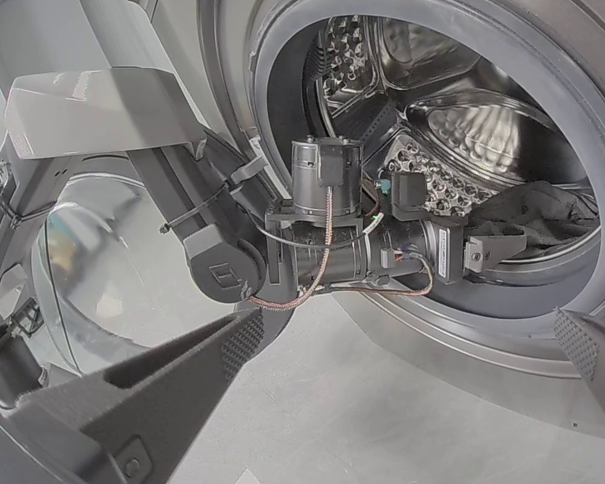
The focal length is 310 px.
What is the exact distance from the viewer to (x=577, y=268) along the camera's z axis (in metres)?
0.196

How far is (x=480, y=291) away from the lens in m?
0.301

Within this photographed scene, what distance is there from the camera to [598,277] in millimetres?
127

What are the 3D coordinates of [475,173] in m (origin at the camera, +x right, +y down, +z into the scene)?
(0.296, -0.110, 0.480)

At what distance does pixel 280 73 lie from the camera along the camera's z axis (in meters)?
0.231

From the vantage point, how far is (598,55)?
6.1cm

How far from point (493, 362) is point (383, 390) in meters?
0.339

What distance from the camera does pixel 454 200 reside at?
497 millimetres

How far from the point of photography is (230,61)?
26.6 centimetres

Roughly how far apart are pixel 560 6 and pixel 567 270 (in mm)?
230

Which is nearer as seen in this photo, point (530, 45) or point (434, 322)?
point (530, 45)

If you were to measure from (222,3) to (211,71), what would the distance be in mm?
88

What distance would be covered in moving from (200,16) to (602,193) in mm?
310

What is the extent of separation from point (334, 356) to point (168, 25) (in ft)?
2.276

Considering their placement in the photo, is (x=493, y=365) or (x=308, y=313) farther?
(x=308, y=313)

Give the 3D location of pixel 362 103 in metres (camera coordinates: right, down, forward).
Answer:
(0.097, -0.240, 0.509)

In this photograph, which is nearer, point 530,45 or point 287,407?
point 530,45

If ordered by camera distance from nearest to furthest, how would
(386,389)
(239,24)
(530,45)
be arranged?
1. (530,45)
2. (239,24)
3. (386,389)

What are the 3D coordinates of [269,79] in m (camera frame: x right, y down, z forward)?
(-0.031, -0.122, 0.227)

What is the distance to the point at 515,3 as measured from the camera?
7.1 centimetres

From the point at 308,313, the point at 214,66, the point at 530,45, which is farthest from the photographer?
the point at 308,313

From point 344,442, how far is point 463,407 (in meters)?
0.233

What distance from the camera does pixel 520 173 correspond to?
1.347ft
